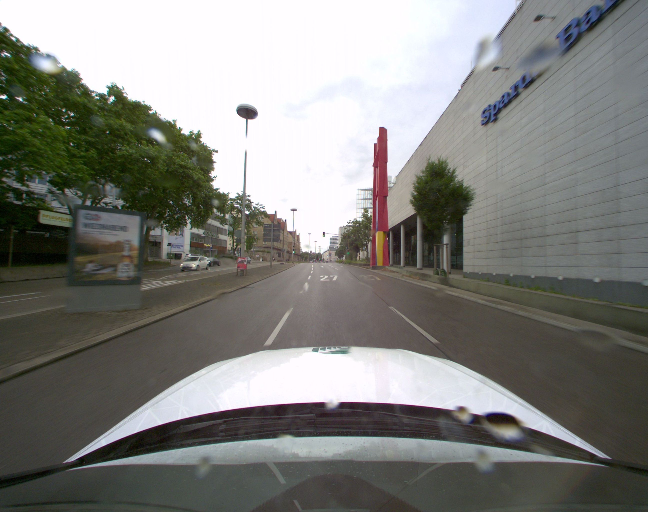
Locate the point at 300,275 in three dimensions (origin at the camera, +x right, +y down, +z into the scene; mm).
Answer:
(-2299, 1651, 19604)

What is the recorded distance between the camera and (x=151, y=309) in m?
6.58

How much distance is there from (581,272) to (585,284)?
0.53 m

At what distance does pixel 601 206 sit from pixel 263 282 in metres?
15.8

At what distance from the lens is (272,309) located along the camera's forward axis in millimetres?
7113

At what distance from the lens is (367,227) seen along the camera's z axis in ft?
140

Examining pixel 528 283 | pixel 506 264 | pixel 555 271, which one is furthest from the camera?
pixel 506 264

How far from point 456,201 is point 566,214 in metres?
4.61

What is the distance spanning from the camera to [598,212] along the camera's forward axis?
961 centimetres

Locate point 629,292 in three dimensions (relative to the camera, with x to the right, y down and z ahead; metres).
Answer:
(10.61, 1.33, 8.55)

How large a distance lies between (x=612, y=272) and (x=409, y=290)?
7319 millimetres

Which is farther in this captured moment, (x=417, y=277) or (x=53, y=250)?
(x=53, y=250)

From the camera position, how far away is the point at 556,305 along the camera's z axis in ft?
19.7

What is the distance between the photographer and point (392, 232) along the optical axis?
46273 mm

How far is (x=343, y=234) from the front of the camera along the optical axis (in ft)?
189

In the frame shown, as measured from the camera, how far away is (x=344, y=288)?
11.6 m

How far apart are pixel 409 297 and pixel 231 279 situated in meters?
10.4

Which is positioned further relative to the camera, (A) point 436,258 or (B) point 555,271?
(A) point 436,258

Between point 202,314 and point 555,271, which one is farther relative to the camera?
point 555,271

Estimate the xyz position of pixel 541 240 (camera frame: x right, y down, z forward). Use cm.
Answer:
(1074, -71, 1222)

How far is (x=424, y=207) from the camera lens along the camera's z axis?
14566mm

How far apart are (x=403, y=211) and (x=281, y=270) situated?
70.7 feet

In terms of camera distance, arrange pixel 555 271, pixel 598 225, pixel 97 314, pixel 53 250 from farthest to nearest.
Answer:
pixel 53 250, pixel 555 271, pixel 598 225, pixel 97 314
